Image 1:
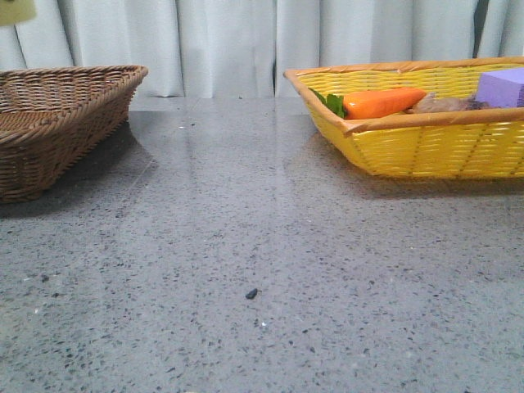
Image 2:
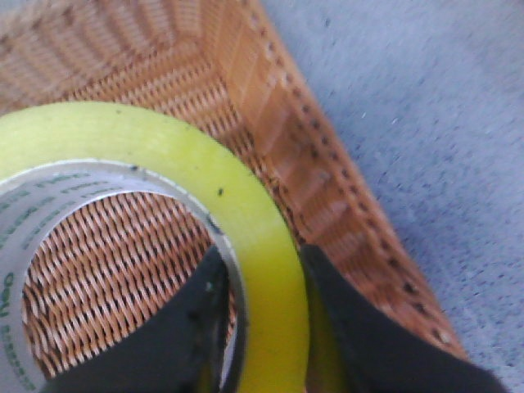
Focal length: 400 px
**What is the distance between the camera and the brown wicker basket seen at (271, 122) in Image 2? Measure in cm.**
It's 25 cm away.

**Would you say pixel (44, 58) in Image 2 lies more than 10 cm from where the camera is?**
Yes

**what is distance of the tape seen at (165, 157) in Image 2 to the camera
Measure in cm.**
It's roughly 10 cm from the lens.

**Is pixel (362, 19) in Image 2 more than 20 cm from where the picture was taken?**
Yes

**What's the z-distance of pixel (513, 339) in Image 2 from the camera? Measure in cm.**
About 25 cm from the camera.

